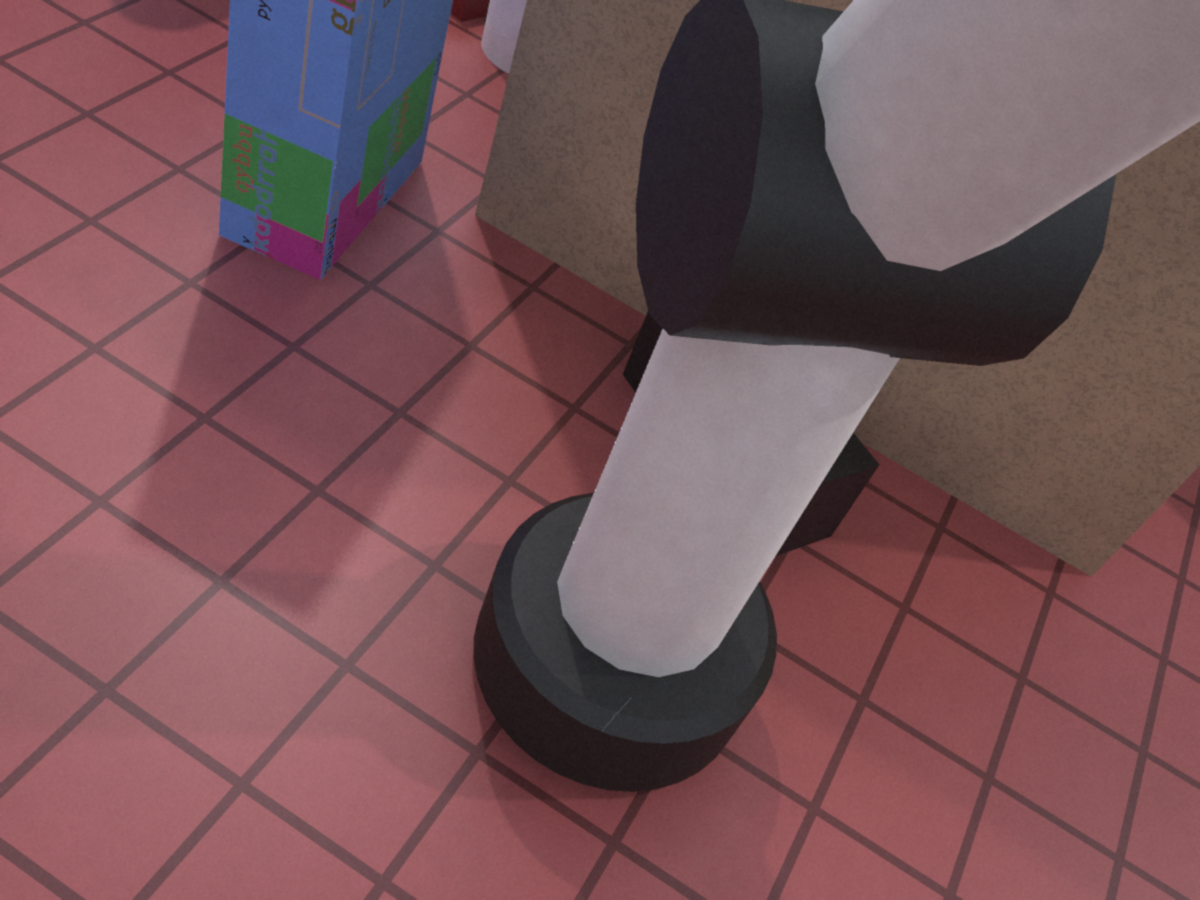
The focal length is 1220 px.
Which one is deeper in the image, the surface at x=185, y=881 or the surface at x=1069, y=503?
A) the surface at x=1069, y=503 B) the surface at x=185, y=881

A

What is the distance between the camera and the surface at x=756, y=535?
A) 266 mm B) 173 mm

A

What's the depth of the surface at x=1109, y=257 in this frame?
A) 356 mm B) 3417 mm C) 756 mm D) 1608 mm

A

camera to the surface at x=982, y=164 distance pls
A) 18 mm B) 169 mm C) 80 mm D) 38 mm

B

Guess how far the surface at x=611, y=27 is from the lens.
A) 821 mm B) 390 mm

B

